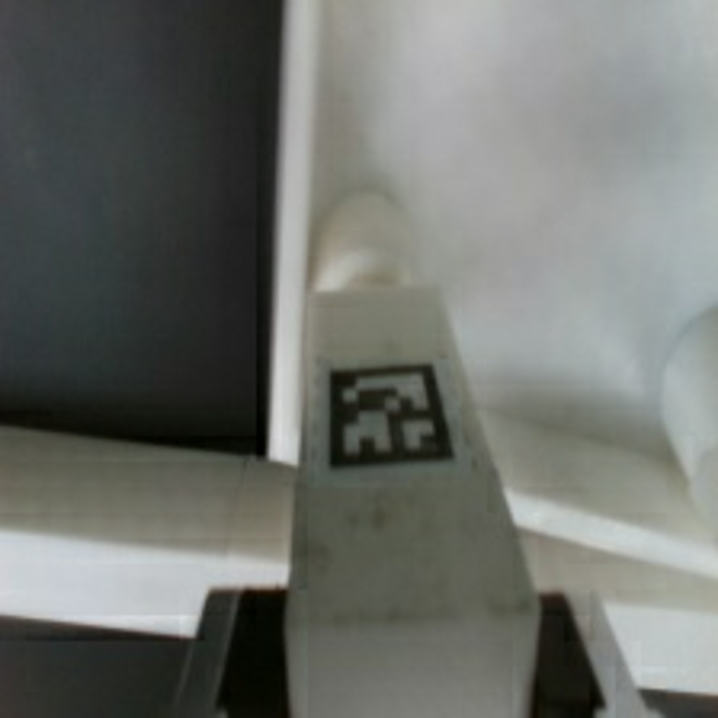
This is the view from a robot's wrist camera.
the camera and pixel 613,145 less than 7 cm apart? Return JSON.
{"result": false}

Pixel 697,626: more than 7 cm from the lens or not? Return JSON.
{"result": true}

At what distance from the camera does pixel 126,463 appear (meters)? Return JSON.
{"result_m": 0.173}

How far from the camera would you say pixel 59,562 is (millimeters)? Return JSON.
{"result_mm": 160}

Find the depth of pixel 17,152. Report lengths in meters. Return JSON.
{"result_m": 0.153}

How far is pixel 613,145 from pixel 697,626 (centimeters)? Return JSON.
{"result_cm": 9.3}

